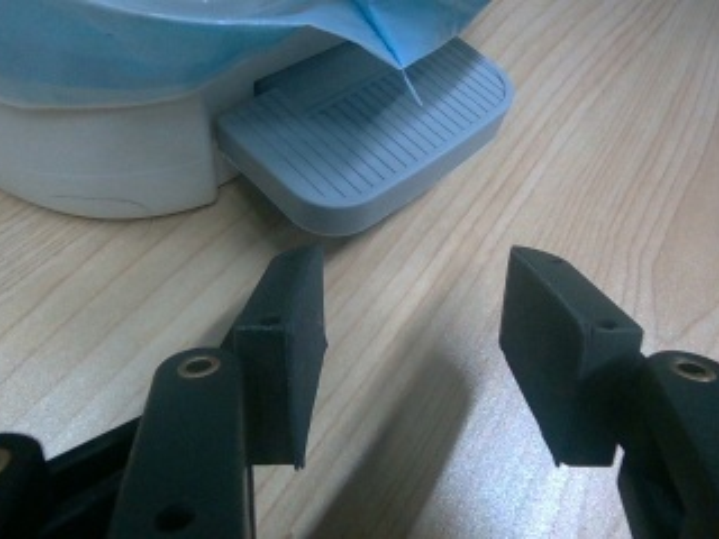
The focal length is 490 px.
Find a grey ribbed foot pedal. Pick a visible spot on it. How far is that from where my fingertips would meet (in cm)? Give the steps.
Where the fingertips would meet: at (412, 302), depth ≈ 11.4 cm
Grey ribbed foot pedal: at (333, 140), depth ≈ 10.4 cm
Forward = object depth - fingertip depth = 10.4 - 11.4 = -1.0 cm
Right of the fingertips ≈ -1.7 cm
Down from the fingertips ≈ -3.5 cm
Distance = √(forward² + right² + down²) = √((-1.0)² + (-1.7)² + (-3.5)²) = 4.0 cm
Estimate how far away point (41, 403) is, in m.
0.098
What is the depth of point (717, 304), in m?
0.137
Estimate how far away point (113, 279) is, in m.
0.113
